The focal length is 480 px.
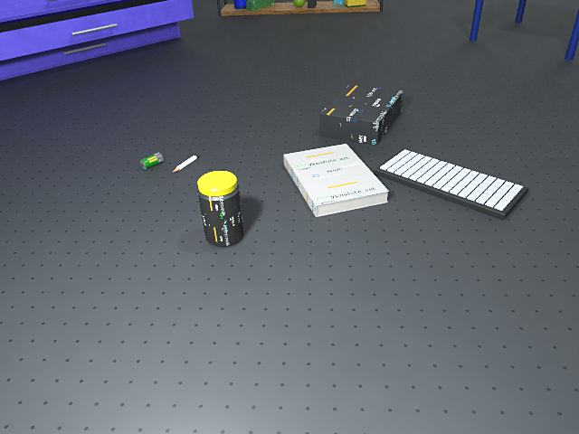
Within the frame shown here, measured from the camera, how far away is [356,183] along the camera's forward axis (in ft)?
3.385

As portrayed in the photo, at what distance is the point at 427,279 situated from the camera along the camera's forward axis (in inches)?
32.32

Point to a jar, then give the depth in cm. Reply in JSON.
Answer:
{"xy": [221, 208], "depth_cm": 86.1}

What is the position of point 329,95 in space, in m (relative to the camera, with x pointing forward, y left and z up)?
(1.532, -0.127, 0.385)

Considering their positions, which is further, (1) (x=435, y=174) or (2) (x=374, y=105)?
(2) (x=374, y=105)

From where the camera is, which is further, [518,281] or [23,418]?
[518,281]

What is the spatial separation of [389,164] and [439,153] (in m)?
0.157

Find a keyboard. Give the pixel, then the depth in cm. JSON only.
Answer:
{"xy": [453, 183], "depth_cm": 104.3}

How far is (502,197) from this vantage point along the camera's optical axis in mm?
993

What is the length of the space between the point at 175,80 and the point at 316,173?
87.4 cm

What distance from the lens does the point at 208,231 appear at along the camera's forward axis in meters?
0.901

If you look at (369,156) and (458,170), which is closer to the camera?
(458,170)

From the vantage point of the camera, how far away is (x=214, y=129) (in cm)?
135.2

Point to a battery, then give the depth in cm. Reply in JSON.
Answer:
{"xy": [151, 161], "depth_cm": 117.1}

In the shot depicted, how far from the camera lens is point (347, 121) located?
123.6cm

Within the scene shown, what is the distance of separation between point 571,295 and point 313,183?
1.698ft

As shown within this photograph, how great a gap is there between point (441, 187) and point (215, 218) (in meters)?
0.486

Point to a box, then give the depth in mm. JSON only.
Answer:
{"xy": [361, 114], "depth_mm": 1244}

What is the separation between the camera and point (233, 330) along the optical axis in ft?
2.443

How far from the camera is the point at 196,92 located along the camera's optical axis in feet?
5.241

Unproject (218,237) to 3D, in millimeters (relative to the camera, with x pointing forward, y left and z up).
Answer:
(898, 132, -38)
